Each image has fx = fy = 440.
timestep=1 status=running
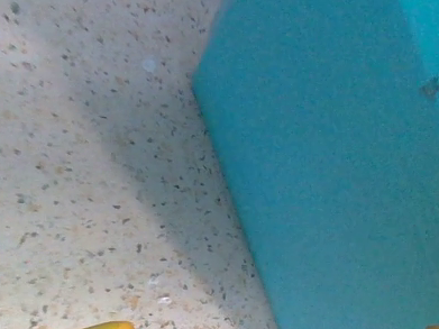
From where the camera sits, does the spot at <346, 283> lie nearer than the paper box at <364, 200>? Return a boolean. False
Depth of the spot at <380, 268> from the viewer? 124 mm
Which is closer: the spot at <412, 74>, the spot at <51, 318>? The spot at <412, 74>
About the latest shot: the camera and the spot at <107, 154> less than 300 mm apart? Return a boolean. True
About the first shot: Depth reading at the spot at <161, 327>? 204 mm
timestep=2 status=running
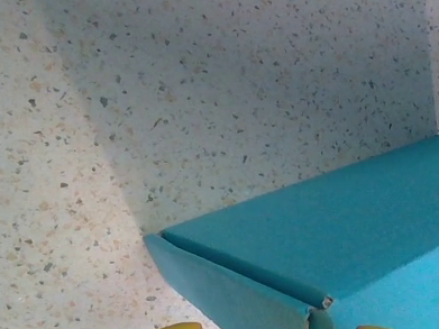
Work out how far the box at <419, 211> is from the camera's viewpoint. 131 mm
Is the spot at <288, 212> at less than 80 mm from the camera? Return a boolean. False
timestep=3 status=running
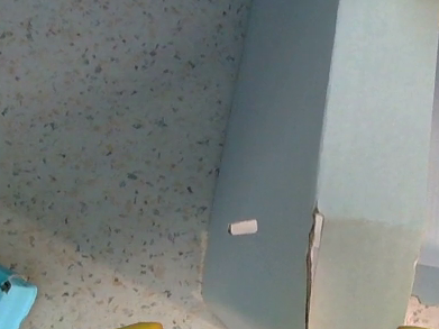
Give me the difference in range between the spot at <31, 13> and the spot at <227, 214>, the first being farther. 43 mm
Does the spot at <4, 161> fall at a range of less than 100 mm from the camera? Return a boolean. False
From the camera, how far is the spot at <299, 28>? 147 mm
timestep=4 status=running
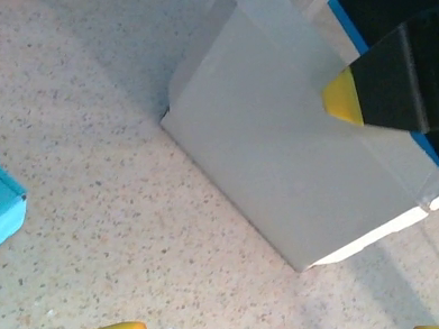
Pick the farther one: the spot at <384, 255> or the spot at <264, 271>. The spot at <384, 255>
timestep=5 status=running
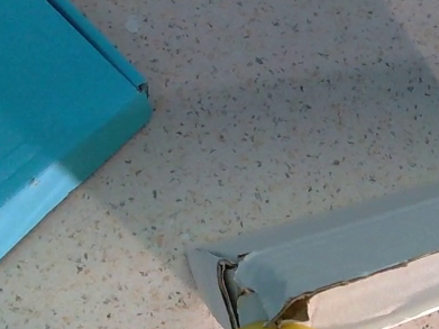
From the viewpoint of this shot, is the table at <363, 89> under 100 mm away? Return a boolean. False
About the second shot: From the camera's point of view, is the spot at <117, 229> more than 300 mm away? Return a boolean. False
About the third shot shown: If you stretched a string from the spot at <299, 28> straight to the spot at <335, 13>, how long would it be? 33 mm
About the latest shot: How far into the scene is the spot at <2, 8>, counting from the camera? 215 mm
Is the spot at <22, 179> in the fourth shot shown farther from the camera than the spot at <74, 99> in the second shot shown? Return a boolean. True
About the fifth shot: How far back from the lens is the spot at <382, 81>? 264 mm
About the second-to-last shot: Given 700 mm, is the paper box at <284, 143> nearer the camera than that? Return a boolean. True
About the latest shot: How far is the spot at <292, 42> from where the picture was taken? 262 mm
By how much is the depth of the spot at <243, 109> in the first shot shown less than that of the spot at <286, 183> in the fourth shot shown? 175 mm
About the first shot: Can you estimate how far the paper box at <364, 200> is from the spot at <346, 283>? 38 mm
